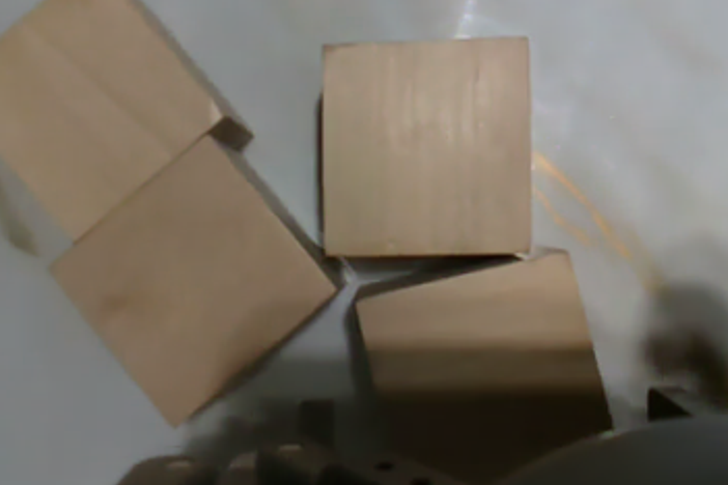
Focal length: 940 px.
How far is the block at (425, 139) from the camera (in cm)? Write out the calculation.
True size ≈ 4.9 cm
Edge pixels: (423, 42), (429, 254)
Size in the image = √((429 - 423)² + (254 - 42)²) = 212 px
Depth = focal length · true size / size in the image = 940 · 4.9 / 212 = 21.7 cm
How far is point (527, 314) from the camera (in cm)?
21.2
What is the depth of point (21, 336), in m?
0.267
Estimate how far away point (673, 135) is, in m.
0.260
